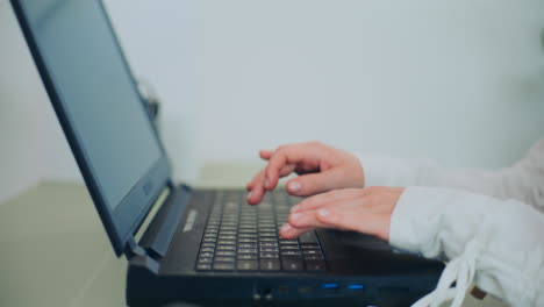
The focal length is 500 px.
(1) Give me the depth of the spot at (424, 169). Use a full sentence.
Solution: The range from the camera to the spot at (424, 169) is 682 millimetres.
(2) What's the distance from my viewpoint to the spot at (479, 242)? Tell me briefly.
Solution: The spot at (479, 242) sits 425 millimetres from the camera.
(3) What's the straight distance from the spot at (492, 229) over to the laptop keyboard at (256, 237)? Use a full sentence.
Solution: The distance from the spot at (492, 229) to the laptop keyboard at (256, 237) is 216 millimetres.
(4) Give me the depth of the laptop keyboard. Use a full sentence.
Solution: By my estimate, the laptop keyboard is 495 millimetres from the camera.
(5) what is distance of the spot at (505, 180) to the camera
Use a full sentence.
Solution: The estimated depth of the spot at (505, 180) from the camera is 693 millimetres.
(6) What's the length of the vector from the spot at (424, 169) to the spot at (505, 180)? Use a full sentence.
Solution: Measured point to point, the spot at (424, 169) and the spot at (505, 180) are 116 millimetres apart.
(7) What distance separates the spot at (492, 229) from the camera? Use a full sentence.
Solution: The camera sees the spot at (492, 229) at a depth of 427 millimetres.
